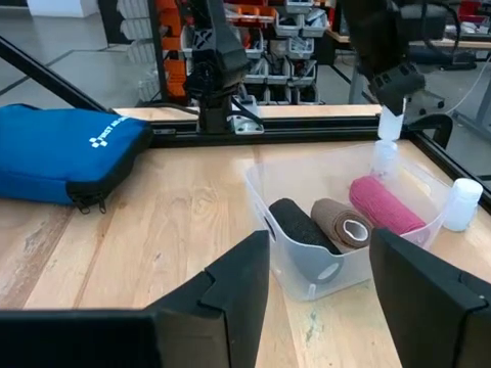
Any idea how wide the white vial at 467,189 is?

3.1 cm

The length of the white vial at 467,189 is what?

6.7 cm

